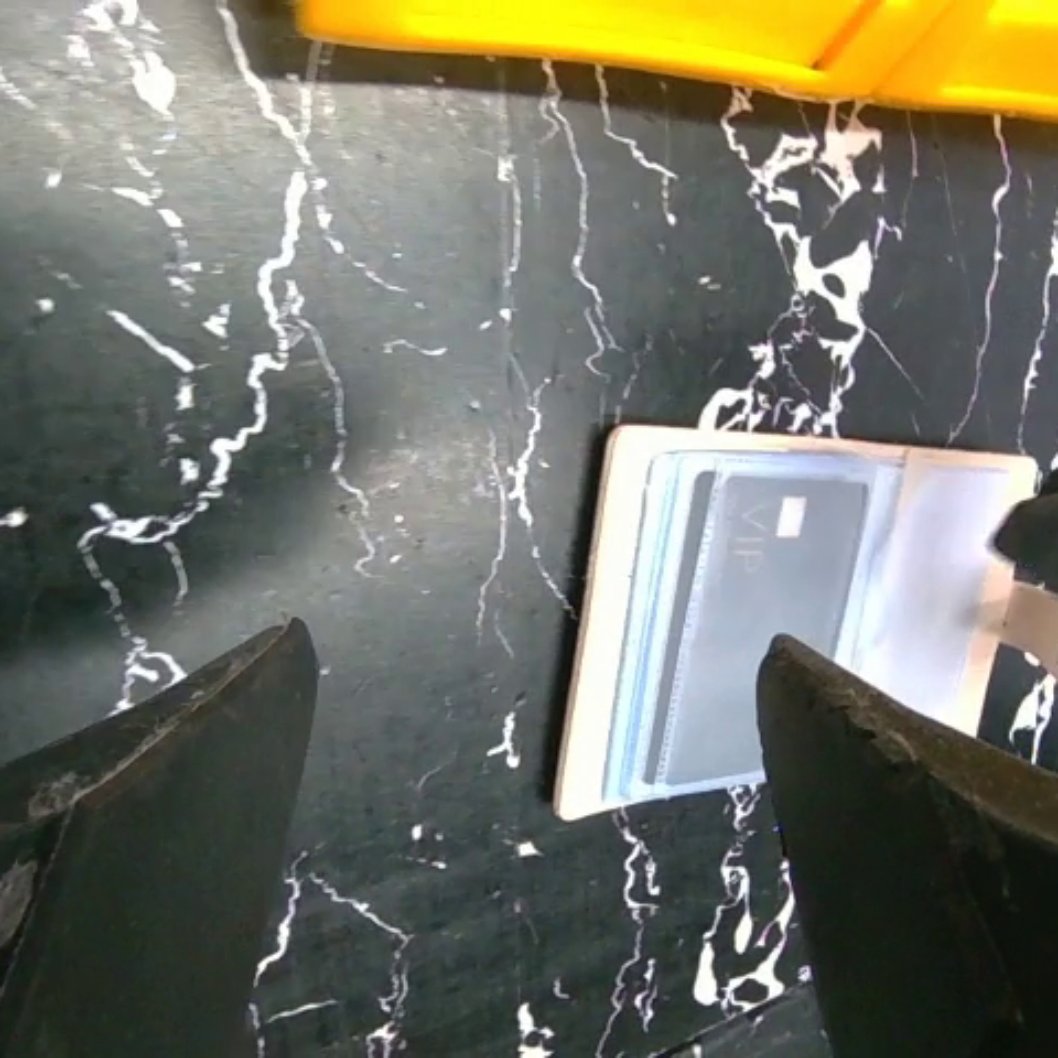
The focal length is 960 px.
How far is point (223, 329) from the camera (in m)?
0.182
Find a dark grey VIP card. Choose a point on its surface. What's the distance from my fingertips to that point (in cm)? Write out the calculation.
Where the fingertips would meet: pixel (527, 652), depth ≈ 14.9 cm
Dark grey VIP card: pixel (770, 560), depth ≈ 25.5 cm
Ahead = object depth - fingertip depth = 25.5 - 14.9 = 10.6 cm
Right of the fingertips ≈ 6.3 cm
Down from the fingertips ≈ -1.2 cm
Straight-line distance = √(ahead² + right² + down²) = √(10.6² + 6.3² + (-1.2)²) = 12.4 cm
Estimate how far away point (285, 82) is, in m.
0.175
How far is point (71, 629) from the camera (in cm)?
18.5
